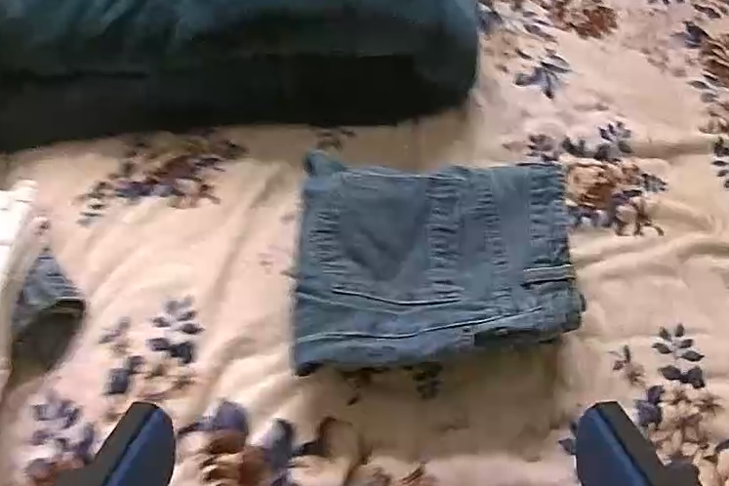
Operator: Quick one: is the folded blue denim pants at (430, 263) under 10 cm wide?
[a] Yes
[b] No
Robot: b
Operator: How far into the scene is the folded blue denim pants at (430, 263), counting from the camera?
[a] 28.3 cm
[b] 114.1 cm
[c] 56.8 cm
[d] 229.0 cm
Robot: c
